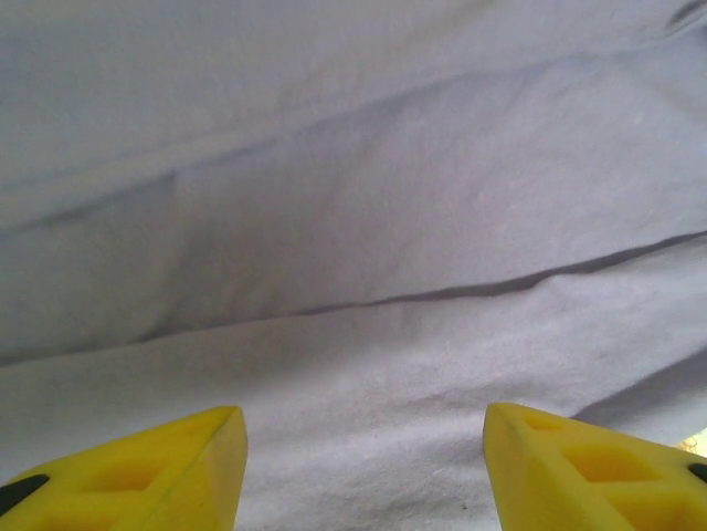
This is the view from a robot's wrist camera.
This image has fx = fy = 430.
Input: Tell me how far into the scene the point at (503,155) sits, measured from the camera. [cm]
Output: 17.2 cm.
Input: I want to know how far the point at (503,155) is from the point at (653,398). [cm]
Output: 11.7 cm.
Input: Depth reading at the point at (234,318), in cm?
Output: 16.0 cm.
